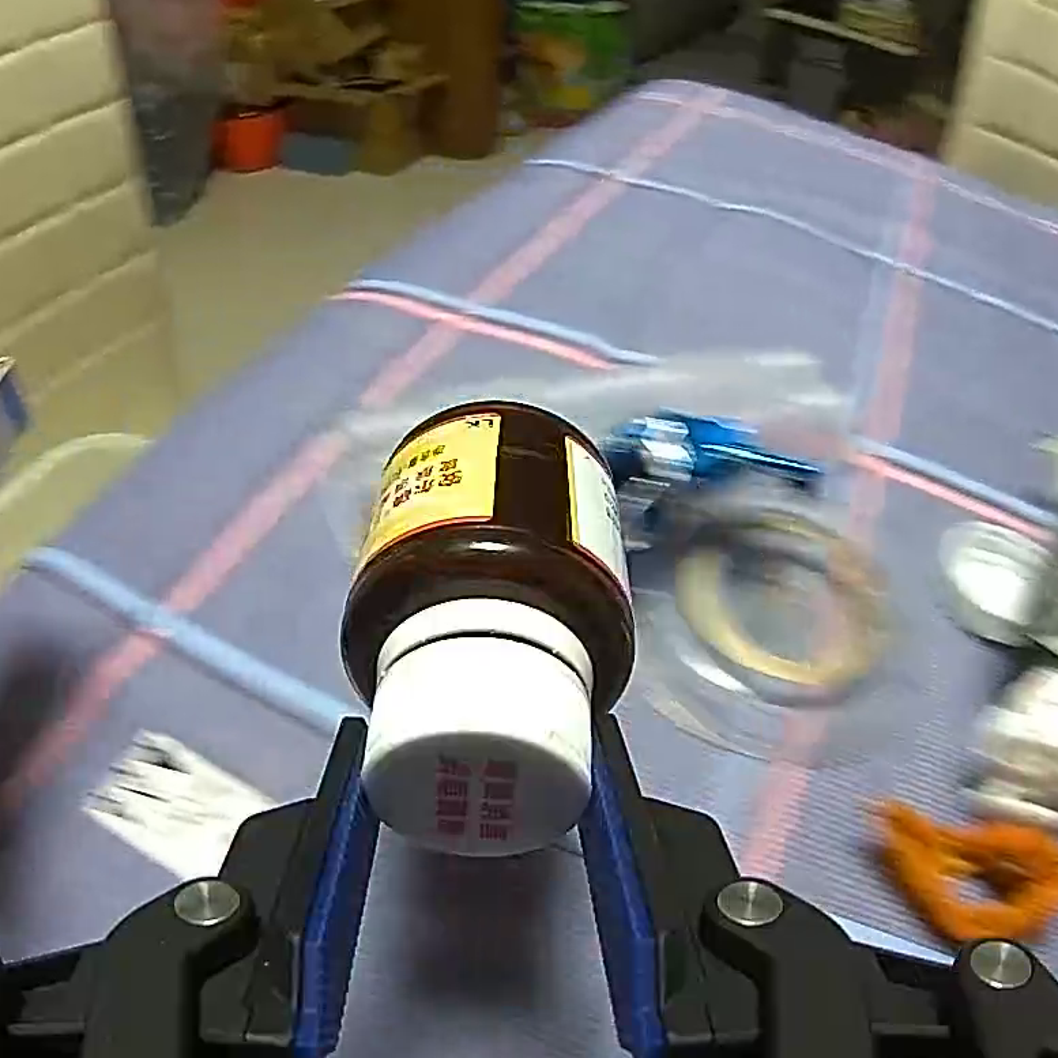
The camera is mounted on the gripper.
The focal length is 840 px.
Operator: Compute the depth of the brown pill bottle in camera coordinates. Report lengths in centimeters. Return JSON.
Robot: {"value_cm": 11.2}
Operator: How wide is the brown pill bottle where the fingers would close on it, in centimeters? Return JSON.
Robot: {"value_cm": 4.1}
